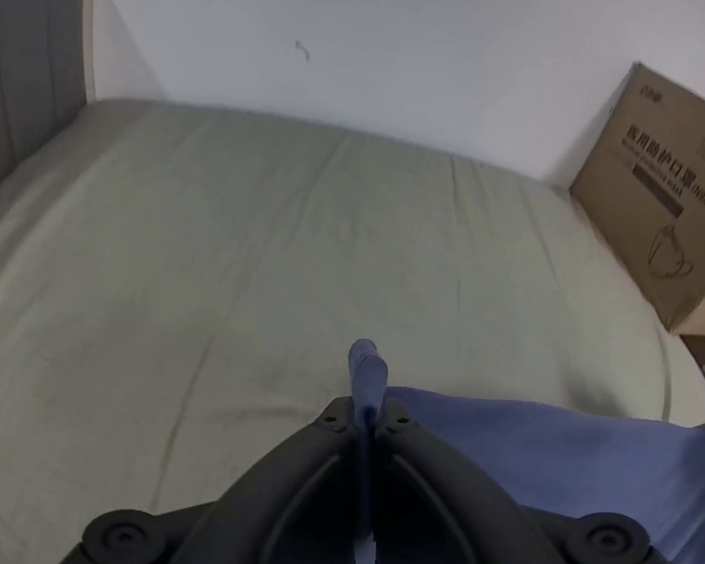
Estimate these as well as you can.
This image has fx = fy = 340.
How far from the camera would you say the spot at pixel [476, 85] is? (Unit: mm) 752
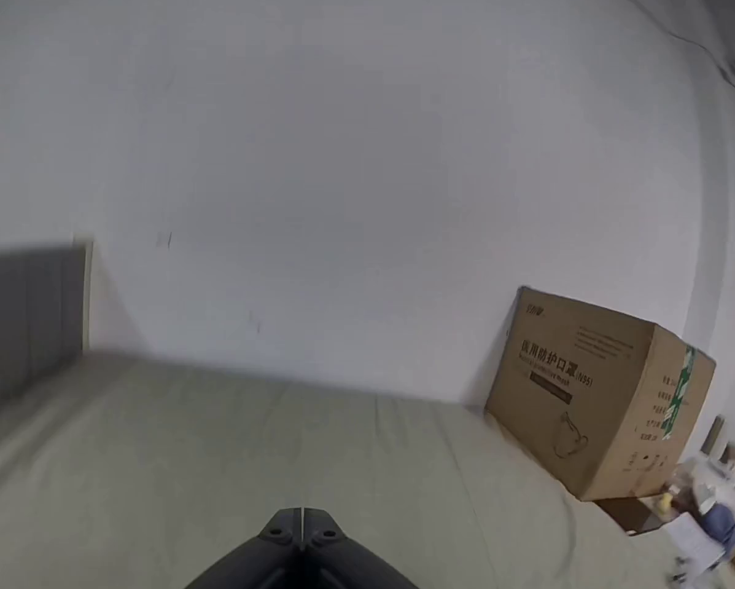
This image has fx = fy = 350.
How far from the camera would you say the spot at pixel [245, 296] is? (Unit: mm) 1053
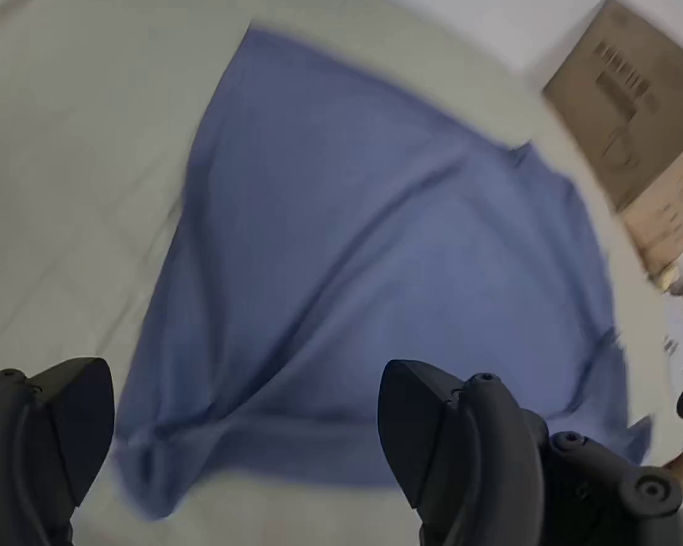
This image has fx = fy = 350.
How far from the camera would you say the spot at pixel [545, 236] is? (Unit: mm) 442
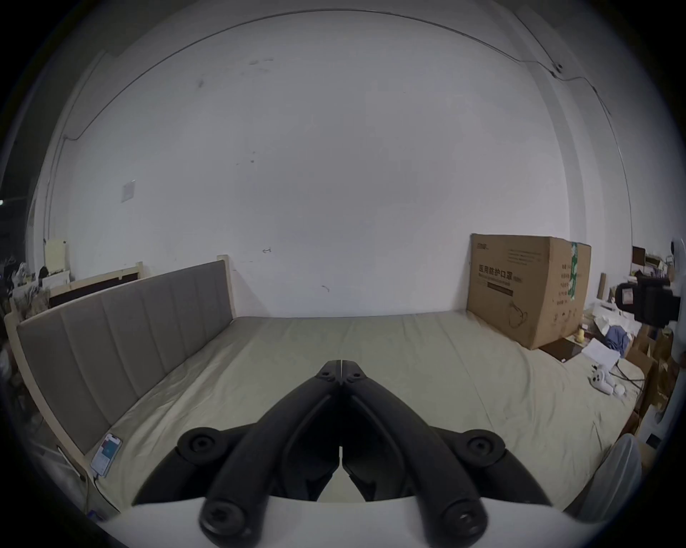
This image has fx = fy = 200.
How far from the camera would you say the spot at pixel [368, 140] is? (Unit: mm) 1003
